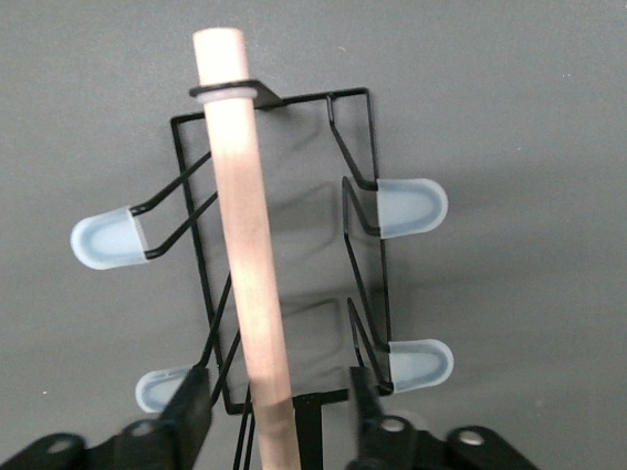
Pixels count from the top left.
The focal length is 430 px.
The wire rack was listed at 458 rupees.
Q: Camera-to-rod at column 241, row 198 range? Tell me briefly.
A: The rod at column 241, row 198 sits about 122 mm away.
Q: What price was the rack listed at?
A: 458 rupees
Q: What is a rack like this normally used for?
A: It is normally used for holding or hanging items such as cups or dishes to dry.
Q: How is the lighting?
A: Fairly even, with soft shadows
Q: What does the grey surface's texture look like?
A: Mostly smooth, with a few tiny specks
